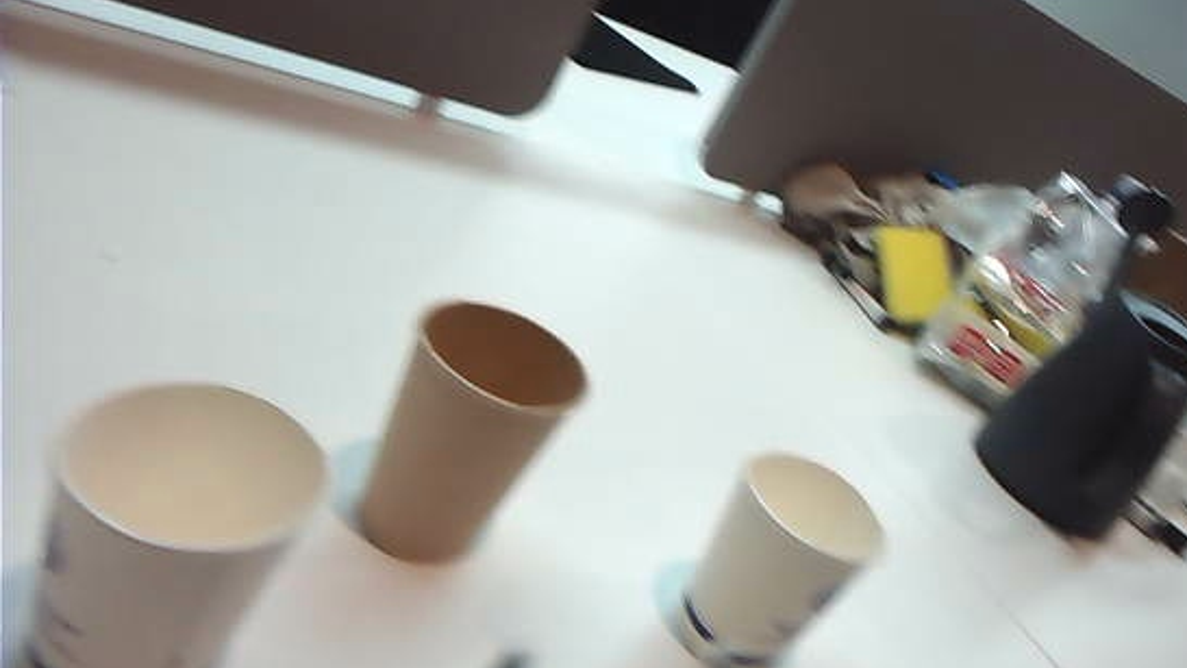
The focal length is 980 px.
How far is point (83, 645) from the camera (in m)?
0.274
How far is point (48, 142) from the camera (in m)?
0.550
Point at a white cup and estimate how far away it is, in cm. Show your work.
Location: (766, 588)
Opposite edges: (731, 665), (832, 473)
Span in pixels = sqrt((832 - 731)^2 + (665 - 473)^2) = 217 px
Actual span: about 9.8 cm
Depth = focal length * actual span / span in pixels = 980 * 9.8 / 217 = 44.3 cm
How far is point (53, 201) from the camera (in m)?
0.504
